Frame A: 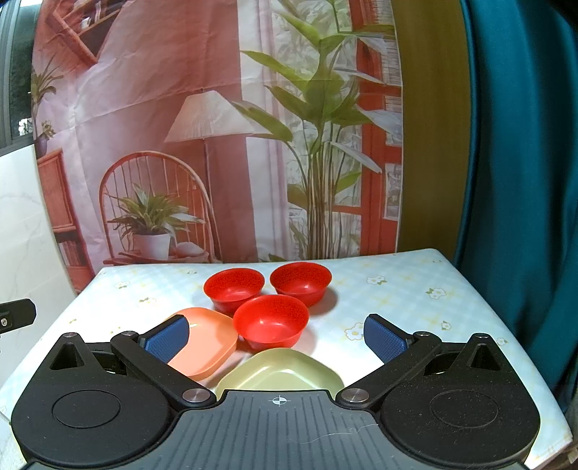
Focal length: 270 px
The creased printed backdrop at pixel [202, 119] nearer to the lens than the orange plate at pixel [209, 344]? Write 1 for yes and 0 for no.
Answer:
0
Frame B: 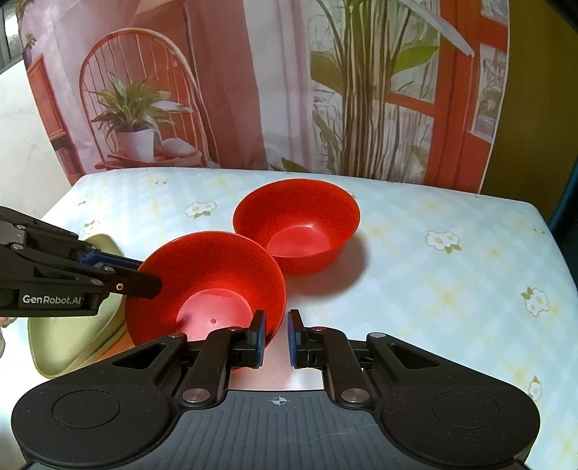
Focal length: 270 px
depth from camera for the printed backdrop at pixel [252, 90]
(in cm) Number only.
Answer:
40.2
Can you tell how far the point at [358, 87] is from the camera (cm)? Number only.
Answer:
33.6
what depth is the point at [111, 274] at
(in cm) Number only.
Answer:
14.5
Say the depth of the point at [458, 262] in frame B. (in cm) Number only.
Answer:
24.6
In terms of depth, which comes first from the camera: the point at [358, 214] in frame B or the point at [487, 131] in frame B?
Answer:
point at [358, 214] in frame B
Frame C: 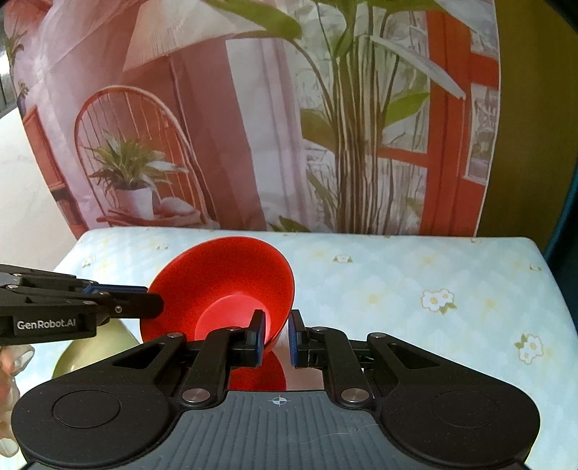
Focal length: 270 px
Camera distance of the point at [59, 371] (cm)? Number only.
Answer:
23.2
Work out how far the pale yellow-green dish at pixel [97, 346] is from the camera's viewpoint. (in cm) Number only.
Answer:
27.1
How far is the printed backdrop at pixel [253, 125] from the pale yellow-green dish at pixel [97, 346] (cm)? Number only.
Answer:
39.7
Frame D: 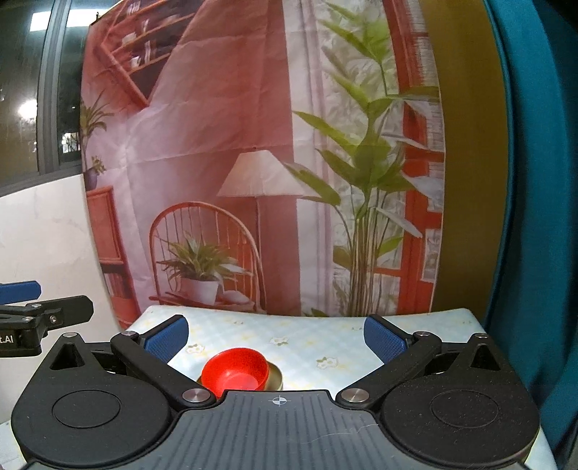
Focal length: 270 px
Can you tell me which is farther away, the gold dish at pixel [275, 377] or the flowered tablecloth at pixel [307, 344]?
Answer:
flowered tablecloth
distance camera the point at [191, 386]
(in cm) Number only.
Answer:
5.9
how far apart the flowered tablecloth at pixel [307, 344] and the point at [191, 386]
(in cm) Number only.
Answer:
59.5
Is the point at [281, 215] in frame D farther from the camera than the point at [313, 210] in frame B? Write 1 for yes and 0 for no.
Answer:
1
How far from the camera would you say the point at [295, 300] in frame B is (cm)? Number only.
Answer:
24.4
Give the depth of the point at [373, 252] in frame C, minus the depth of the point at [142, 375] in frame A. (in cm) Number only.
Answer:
30.6
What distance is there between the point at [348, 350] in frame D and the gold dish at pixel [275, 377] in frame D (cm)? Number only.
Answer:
21.6
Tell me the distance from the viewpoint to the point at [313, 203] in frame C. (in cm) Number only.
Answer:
46.7
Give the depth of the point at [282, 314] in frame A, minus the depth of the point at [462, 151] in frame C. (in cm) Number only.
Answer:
15.7
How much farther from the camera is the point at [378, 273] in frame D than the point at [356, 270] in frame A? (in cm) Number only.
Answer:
9.3
